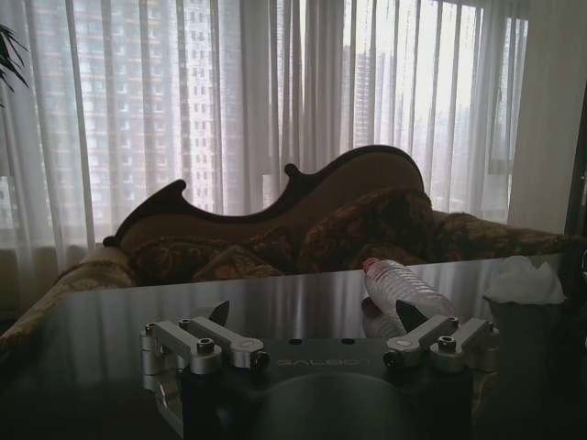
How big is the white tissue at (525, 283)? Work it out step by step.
Physical size ≈ 6.4 cm
Opposite edges: (524, 304), (527, 259)
Size in pixels = sqrt((527 - 524)^2 + (304 - 259)^2) = 45 px
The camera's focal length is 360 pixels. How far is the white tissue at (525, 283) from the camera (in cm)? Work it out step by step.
Distance from the camera = focal length * physical size / size in pixels = 360 * 6.4 / 45 = 51.2 cm
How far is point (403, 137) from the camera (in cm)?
265.7
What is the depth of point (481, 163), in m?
2.892
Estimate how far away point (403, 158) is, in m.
1.979
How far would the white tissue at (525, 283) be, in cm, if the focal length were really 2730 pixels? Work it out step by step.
Distance from the camera = focal length * physical size / size in pixels = 2730 * 6.4 / 45 = 388.3 cm
